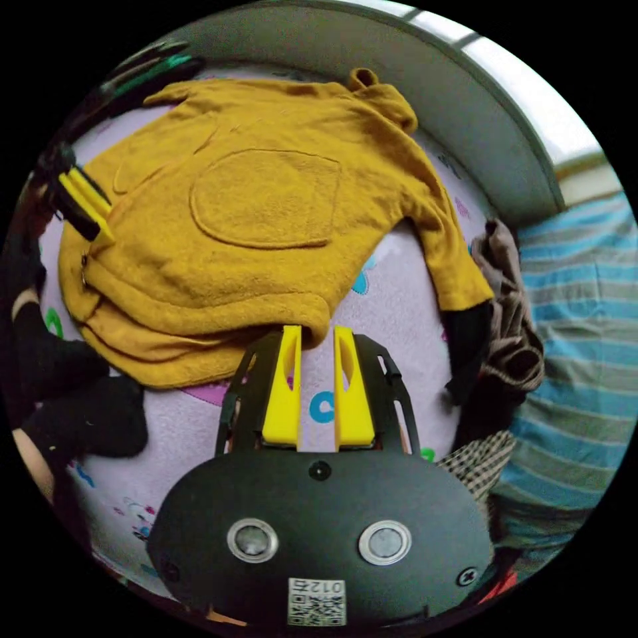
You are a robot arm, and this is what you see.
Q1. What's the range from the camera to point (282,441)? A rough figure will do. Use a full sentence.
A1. The estimated depth of point (282,441) from the camera is 6 cm.

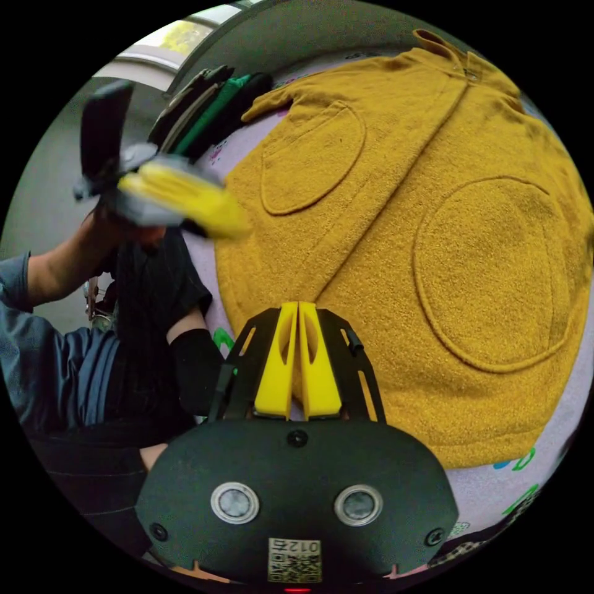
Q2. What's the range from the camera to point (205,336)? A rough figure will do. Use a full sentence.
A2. The estimated depth of point (205,336) from the camera is 22 cm.

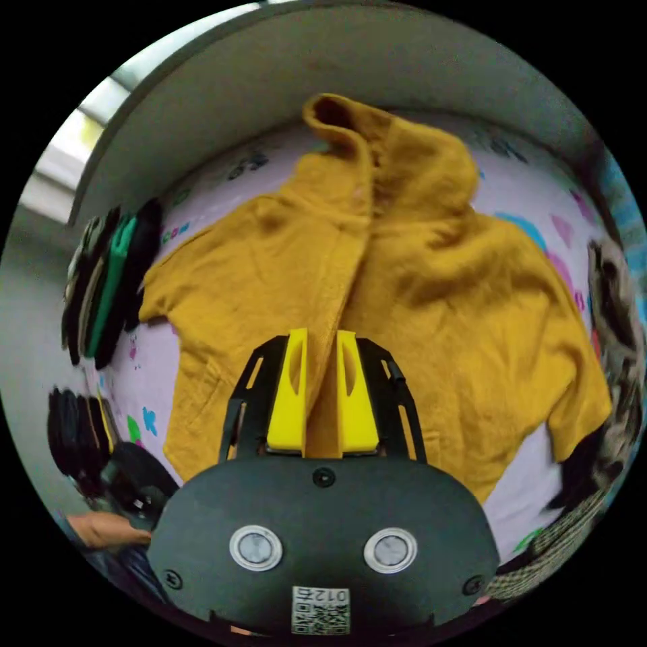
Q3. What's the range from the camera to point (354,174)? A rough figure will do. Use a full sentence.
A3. The estimated depth of point (354,174) from the camera is 16 cm.

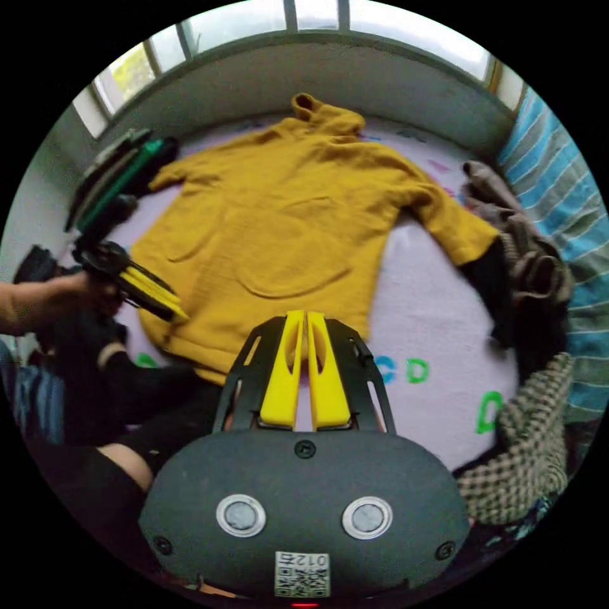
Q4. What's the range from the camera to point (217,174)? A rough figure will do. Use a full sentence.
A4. The estimated depth of point (217,174) from the camera is 31 cm.

